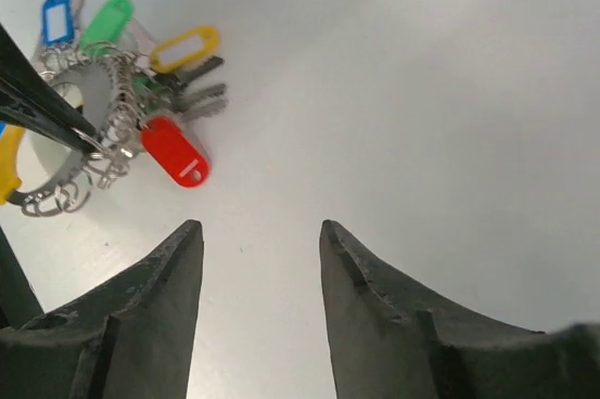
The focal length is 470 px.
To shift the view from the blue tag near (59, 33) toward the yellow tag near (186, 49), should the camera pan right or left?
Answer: right
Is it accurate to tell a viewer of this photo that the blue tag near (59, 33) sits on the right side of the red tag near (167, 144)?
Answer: no
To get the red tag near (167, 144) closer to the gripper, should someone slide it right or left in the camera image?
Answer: right
